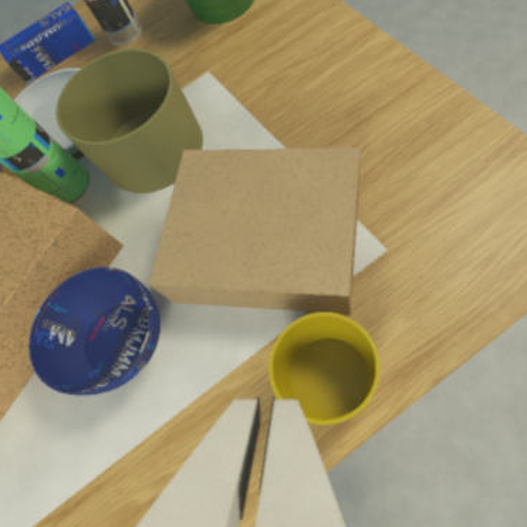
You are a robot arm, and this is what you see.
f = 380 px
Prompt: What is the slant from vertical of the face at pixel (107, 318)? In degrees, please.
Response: 89

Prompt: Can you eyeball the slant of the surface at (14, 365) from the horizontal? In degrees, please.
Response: 90

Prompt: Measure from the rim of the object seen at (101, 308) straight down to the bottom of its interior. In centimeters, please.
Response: 4.2

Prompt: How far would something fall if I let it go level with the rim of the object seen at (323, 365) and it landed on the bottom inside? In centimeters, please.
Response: 5.2

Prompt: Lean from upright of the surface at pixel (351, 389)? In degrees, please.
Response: 90

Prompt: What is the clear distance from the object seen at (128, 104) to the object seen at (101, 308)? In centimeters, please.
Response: 11.1

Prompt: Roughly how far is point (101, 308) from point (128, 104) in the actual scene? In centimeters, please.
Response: 25.0

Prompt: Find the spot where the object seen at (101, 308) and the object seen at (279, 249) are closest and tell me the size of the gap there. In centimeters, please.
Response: 0.5

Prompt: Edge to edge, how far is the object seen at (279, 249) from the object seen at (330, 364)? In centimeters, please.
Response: 1.7

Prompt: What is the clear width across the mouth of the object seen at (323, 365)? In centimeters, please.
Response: 7.4

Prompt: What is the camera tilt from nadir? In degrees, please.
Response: 28

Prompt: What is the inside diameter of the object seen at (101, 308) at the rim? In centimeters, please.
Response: 10.8

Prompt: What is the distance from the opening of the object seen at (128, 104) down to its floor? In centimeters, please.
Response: 7.5

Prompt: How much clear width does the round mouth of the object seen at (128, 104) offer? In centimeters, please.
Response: 11.6

